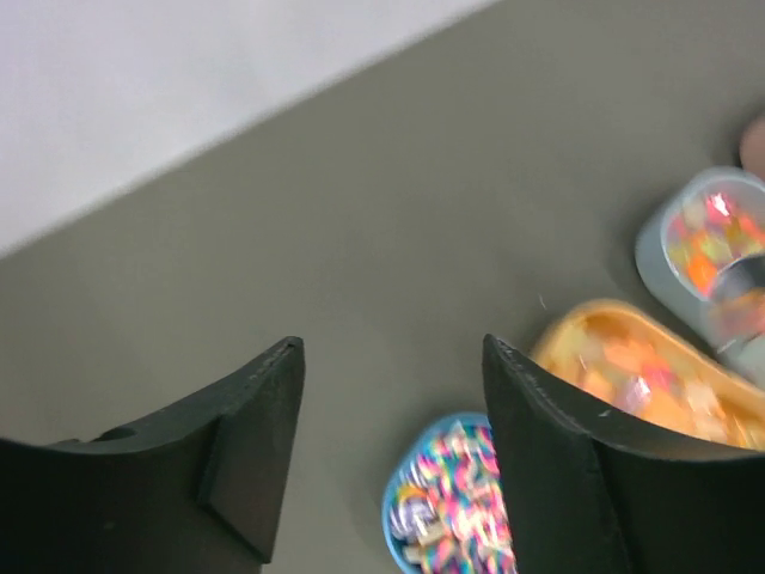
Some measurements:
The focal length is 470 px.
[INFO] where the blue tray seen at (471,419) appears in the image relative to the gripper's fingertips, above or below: Below
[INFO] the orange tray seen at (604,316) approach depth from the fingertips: 10.8 centimeters
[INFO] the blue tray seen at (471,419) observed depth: 30.5 centimeters
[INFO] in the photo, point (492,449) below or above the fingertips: Below
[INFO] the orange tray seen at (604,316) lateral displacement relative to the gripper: 14.4 centimeters to the right
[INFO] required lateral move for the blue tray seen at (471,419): Right
